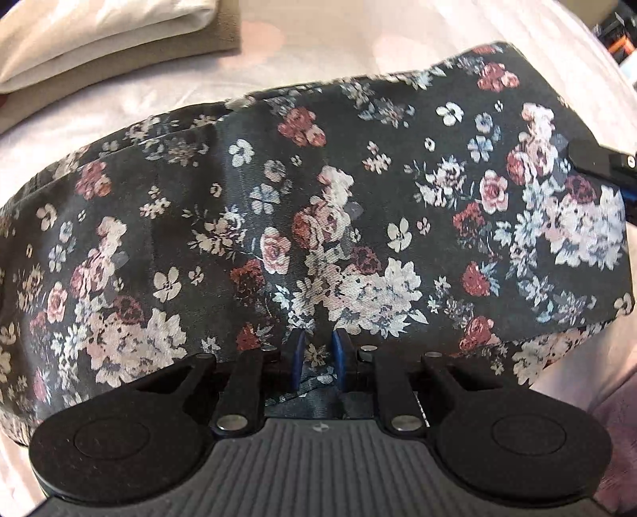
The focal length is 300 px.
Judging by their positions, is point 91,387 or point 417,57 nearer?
point 91,387

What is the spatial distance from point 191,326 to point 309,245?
78mm

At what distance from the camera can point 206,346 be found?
14.6 centimetres

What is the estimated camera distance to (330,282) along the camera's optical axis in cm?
16.2

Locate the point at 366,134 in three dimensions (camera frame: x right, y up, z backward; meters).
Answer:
(0.030, 0.083, -0.175)

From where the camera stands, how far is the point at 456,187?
17.2cm

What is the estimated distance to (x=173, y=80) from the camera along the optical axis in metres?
0.181

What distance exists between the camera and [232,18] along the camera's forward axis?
16.4 cm

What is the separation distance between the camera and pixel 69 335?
0.433ft

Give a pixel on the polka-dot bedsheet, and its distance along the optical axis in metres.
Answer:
(311, 52), 0.201 metres

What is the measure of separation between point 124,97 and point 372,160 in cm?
20.3

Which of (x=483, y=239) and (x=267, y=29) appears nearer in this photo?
(x=483, y=239)

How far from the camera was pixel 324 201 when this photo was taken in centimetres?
16.7

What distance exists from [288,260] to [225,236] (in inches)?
1.45

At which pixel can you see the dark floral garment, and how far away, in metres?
(319,223), 0.165 metres

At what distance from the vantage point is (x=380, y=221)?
17.0 cm

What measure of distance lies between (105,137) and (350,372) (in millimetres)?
206

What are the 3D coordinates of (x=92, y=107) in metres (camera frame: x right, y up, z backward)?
(-0.191, 0.134, -0.170)

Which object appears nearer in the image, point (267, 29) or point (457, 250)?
point (457, 250)
